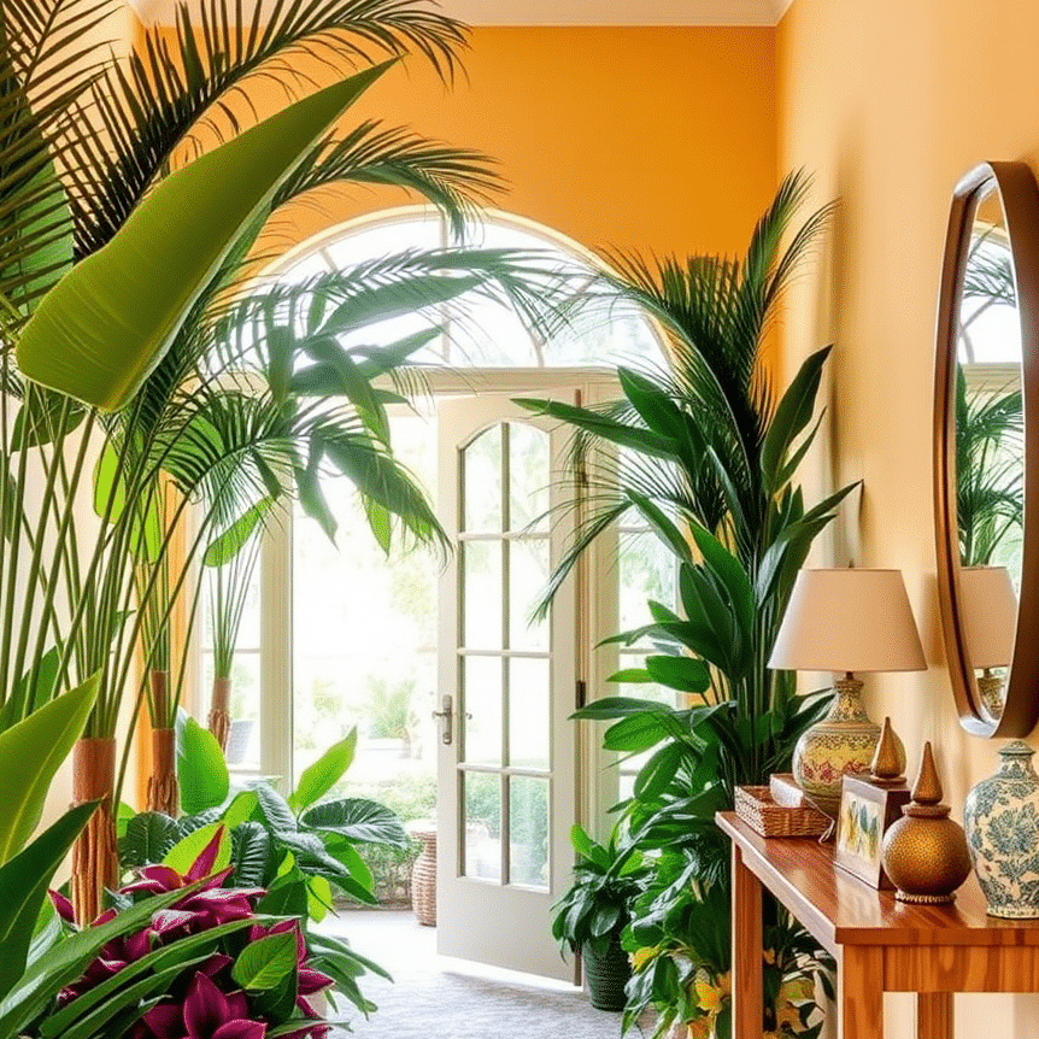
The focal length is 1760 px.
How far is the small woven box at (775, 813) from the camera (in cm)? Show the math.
Edges: (735, 787), (829, 830)
Actual span ≈ 19.6 cm
Span in the image = √((829 - 735)² + (830 - 787)²) = 103 px
Depth = focal length × actual span / span in the image = 1760 × 19.6 / 103 = 334.9 cm
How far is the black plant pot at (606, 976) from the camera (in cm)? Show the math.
Edges: (611, 948), (611, 1011)
Actual span ≈ 19.2 cm
Span in the image = 1011 - 948 = 63 px
Depth = focal length × actual span / span in the image = 1760 × 19.2 / 63 = 536.4 cm
